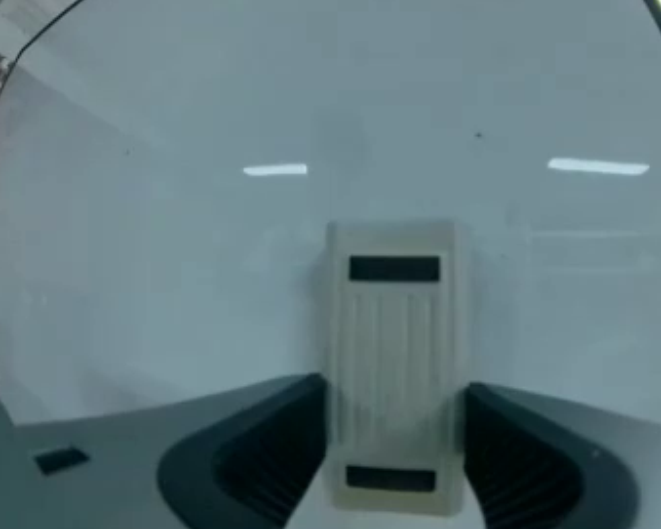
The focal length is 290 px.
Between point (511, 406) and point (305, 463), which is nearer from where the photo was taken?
point (511, 406)

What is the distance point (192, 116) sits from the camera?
18.9cm

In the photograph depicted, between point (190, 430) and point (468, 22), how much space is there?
0.225m

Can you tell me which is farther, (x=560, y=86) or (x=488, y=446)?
(x=560, y=86)

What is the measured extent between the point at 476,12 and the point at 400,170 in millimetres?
123

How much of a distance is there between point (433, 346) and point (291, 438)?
0.052m

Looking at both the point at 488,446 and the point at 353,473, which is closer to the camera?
the point at 488,446

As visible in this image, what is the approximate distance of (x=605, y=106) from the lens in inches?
3.96

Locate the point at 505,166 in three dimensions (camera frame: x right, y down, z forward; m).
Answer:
(0.083, -0.046, 0.118)

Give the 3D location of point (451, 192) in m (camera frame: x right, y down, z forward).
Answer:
(0.056, -0.034, 0.127)

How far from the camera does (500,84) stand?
4.72 inches

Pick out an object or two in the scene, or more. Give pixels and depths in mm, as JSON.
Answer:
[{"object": "eraser", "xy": [394, 364], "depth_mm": 96}]

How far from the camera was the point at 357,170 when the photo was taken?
145 millimetres

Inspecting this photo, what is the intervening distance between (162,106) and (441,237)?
9.03 inches

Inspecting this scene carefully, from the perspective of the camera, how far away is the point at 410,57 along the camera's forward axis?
0.139 meters

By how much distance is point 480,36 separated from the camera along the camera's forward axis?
0.413 feet

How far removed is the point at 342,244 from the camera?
101 mm

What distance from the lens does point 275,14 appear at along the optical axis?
0.179m
